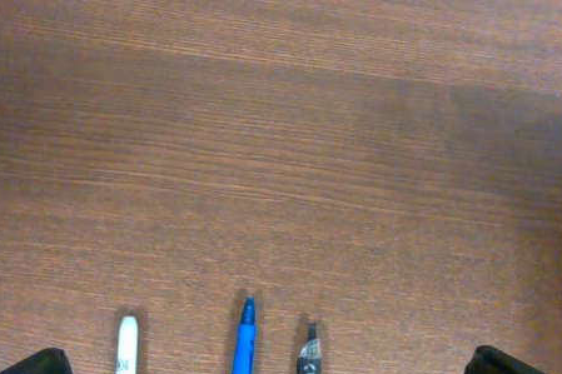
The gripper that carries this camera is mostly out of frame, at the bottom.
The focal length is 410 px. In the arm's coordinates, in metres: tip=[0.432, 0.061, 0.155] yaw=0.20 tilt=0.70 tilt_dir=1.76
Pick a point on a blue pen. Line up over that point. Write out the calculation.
Blue pen: at (247, 329)
Where the gripper would land: (268, 344)
Offset right in the image ≈ -0.013 m
Offset up in the image ≈ 0.010 m
Image right, in the arm's axes = (cos(yaw), sin(yaw)) = (cos(0.20), sin(0.20)) = (0.980, 0.199)
Image up, in the arm's axes = (-sin(yaw), cos(yaw)) = (-0.199, 0.980)
Move = offset right × image right + offset up × image up = -0.013 × (0.980, 0.199) + 0.010 × (-0.199, 0.980) = (-0.015, 0.007) m
New position = tip + move = (0.432, 0.061) + (-0.015, 0.007) = (0.417, 0.068) m
Distance to move = √((-0.015)² + 0.007²) = 0.017 m
Already lined up (within 0.02 m)? 0.017 < 0.02, so yes
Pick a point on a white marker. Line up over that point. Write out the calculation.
White marker: at (128, 332)
Where the gripper would land: (268, 344)
Offset right in the image ≈ -0.085 m
Offset up in the image ≈ 0.007 m
Image right, in the arm's axes = (cos(yaw), sin(yaw)) = (cos(0.20), sin(0.20)) = (0.980, 0.199)
Image up, in the arm's axes = (-sin(yaw), cos(yaw)) = (-0.199, 0.980)
Move = offset right × image right + offset up × image up = -0.085 × (0.980, 0.199) + 0.007 × (-0.199, 0.980) = (-0.085, -0.010) m
New position = tip + move = (0.432, 0.061) + (-0.085, -0.010) = (0.347, 0.051) m
Distance to move = √((-0.085)² + (-0.010)²) = 0.086 m
Already lined up (within 0.02 m)? 0.086 ≥ 0.02, so no
